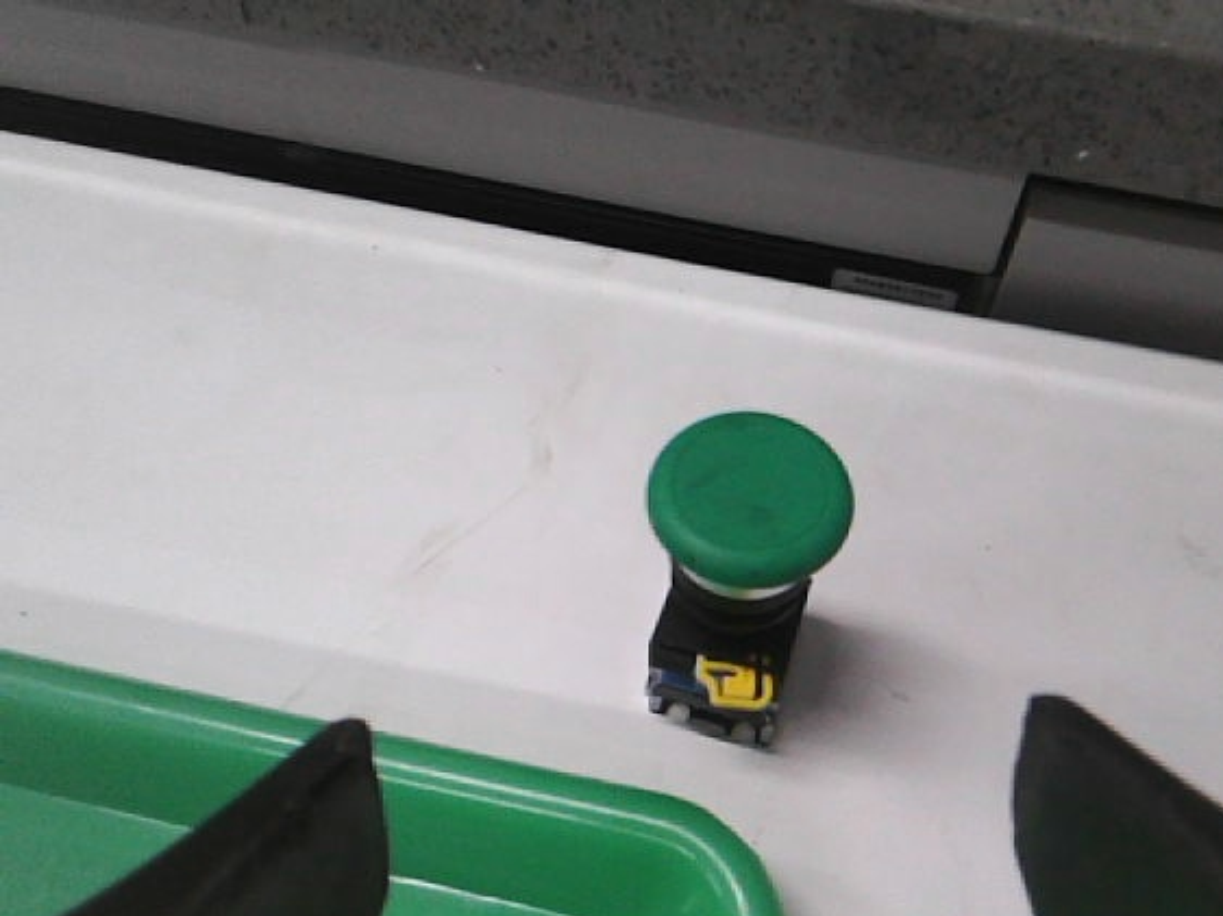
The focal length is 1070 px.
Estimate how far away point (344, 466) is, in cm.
29.0
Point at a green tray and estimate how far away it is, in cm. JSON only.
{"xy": [569, 908], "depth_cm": 21.9}
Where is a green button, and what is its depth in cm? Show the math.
Pixel: (747, 488)
Edge pixels: (649, 500), (851, 500)
Size in pixels = 851 − 649 = 202 px
Real size ≈ 3.7 cm
Depth = focal length × real size ÷ size in pixels = 1070 × 3.7 ÷ 202 = 19.6 cm
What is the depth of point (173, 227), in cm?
34.1
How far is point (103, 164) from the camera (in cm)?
35.5
